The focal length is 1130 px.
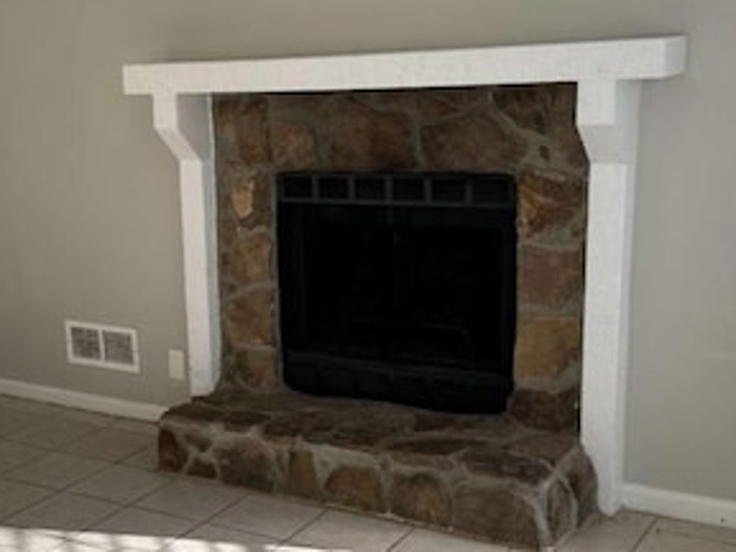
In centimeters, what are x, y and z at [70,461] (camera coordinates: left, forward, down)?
(108, 398, 67)

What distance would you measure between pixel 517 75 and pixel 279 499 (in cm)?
151

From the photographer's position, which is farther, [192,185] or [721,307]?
[192,185]

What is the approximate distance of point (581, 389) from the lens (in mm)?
3544

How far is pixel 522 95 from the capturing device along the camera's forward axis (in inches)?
139

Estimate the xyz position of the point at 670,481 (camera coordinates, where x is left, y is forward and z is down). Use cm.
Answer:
(-90, 352, 62)

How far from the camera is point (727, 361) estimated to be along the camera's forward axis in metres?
3.38

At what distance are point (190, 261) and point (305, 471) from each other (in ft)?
3.15

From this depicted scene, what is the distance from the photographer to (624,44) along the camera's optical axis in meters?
3.16

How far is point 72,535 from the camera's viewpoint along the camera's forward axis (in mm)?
3359

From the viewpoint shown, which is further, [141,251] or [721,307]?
[141,251]

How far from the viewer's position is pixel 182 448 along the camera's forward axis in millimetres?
3789

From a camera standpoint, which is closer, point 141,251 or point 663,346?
point 663,346

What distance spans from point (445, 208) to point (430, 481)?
0.89m

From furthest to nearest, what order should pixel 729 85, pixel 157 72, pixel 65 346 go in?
pixel 65 346, pixel 157 72, pixel 729 85

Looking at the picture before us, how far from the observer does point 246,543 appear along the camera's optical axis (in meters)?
3.32

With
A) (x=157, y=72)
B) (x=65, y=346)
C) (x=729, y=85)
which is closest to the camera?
(x=729, y=85)

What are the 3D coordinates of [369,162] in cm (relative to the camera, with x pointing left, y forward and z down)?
(0, 381, -38)

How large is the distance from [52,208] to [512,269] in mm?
1930

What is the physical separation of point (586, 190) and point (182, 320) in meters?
1.61

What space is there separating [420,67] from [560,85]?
1.38 feet

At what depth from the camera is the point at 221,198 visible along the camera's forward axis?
4.07m

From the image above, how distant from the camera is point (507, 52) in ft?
10.8
